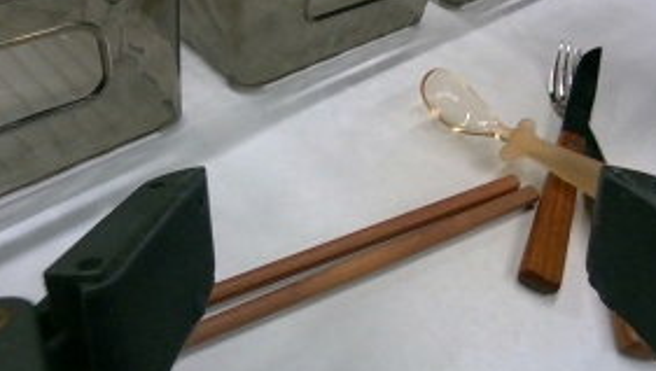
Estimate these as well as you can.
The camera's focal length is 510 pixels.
In camera coordinates, the spot at (x=339, y=264) has a depth of 19 cm.
Of the spot at (x=311, y=234) and the spot at (x=276, y=136), the one nearer the lens is the spot at (x=311, y=234).
The spot at (x=17, y=253) is at a depth of 18 cm.
From where the picture was taken, the spot at (x=185, y=274) is about 9 cm away.
For the spot at (x=227, y=129) versus the spot at (x=75, y=283), the deeper object is the spot at (x=227, y=129).
A straight line from the spot at (x=311, y=234) to the spot at (x=17, y=253) would be 10 cm long.
